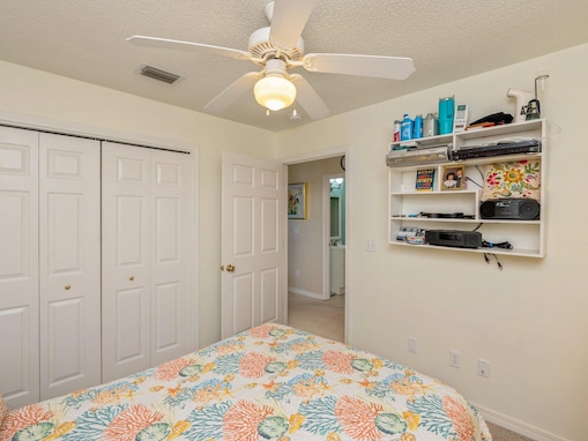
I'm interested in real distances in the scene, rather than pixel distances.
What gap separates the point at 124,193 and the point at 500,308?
2.90 metres

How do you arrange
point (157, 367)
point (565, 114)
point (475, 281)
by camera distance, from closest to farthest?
point (157, 367) → point (565, 114) → point (475, 281)

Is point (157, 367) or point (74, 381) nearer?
point (157, 367)

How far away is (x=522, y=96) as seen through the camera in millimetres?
1991

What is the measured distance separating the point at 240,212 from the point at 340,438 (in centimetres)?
227

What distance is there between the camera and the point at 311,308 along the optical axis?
469 cm

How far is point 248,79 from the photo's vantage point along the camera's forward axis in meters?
1.51

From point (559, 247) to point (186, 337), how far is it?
291 cm

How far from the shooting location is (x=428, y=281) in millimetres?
2504

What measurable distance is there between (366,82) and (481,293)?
169cm

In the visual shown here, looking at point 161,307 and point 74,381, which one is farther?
point 161,307

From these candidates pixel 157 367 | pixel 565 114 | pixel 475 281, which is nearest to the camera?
pixel 157 367

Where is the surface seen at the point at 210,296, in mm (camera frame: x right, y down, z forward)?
(-818, 738, 3083)

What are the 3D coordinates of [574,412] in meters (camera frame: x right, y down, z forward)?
(1.64, 1.13, 1.92)

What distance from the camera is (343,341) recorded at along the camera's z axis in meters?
3.49

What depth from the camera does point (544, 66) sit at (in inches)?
77.9

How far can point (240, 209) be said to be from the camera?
3.07 metres

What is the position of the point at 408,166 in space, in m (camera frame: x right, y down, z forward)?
(0.84, -0.40, 2.39)

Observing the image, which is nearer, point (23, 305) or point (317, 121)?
point (23, 305)

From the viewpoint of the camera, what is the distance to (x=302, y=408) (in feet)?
3.99

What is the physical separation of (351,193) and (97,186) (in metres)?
2.11

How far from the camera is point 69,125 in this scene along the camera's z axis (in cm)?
224

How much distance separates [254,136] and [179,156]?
90cm
